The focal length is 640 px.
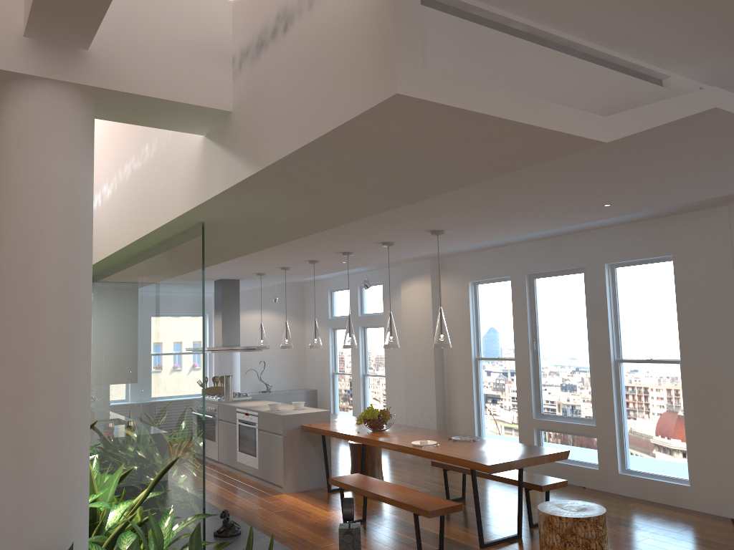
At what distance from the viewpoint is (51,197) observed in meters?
2.22

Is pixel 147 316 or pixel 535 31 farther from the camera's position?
pixel 147 316

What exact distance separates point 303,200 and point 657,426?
4.84m

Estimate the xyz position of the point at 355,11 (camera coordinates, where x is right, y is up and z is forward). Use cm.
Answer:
(-3, 76, 184)

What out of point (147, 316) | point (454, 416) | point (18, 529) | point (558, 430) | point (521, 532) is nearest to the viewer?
point (18, 529)

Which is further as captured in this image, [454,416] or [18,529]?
[454,416]

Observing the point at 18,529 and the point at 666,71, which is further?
the point at 666,71

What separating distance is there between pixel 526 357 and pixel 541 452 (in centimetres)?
254

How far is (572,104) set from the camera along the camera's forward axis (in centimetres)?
227

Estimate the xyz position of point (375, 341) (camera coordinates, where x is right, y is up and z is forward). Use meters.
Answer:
(0.13, -1.08, 10.25)

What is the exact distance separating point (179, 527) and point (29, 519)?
98 centimetres

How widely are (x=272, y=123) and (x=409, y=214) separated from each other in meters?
2.45

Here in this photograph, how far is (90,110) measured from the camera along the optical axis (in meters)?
2.38

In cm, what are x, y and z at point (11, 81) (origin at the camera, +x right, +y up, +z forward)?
(-125, 68, 224)

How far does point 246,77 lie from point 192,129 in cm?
45

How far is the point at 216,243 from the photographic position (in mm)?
4058

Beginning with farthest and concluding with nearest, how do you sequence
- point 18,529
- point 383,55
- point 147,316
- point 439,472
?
point 439,472 > point 147,316 > point 18,529 > point 383,55

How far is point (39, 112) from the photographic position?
2.23m

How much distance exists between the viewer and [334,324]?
11115 millimetres

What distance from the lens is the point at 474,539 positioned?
510 centimetres

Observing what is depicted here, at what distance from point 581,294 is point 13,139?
5952mm

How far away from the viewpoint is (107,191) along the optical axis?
15.1ft

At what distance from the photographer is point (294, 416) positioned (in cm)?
695
